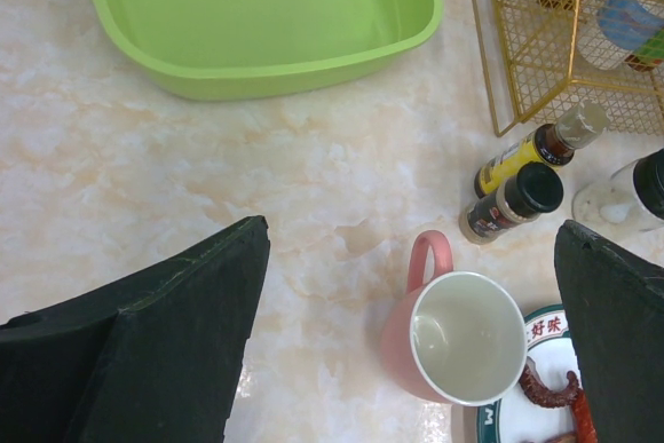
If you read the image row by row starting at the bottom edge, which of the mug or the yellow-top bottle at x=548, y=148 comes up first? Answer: The mug
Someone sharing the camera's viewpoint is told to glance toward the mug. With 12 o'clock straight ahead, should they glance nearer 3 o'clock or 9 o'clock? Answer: 3 o'clock
